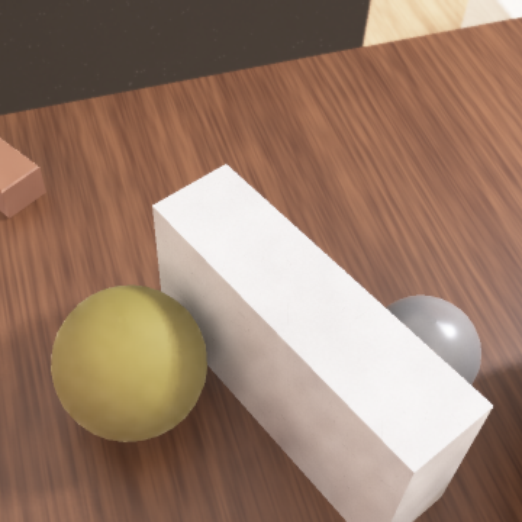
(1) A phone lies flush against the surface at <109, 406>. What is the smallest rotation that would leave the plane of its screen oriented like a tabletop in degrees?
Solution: 63 deg.
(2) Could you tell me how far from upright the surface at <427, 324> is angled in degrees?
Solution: 83 deg.
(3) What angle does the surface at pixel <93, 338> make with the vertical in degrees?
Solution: 67 deg.
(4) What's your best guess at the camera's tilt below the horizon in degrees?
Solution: 52 deg.
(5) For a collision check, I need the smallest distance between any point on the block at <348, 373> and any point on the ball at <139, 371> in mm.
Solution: 3 mm.
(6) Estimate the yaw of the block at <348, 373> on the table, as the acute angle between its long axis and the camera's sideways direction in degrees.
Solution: 50 deg.
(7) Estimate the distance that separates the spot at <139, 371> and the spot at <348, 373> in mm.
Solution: 69 mm.
